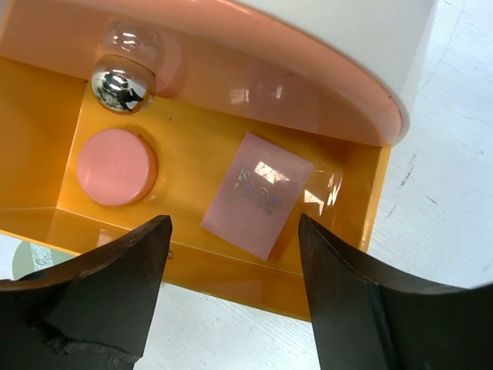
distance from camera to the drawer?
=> 7.5 inches
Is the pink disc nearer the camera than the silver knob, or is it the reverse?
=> the silver knob
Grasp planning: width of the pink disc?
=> 2.2 inches
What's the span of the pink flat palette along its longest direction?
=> 2.9 inches
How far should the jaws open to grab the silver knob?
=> 0.9 inches
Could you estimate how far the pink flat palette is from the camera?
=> 8.0 inches
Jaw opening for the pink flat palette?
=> 2.0 inches
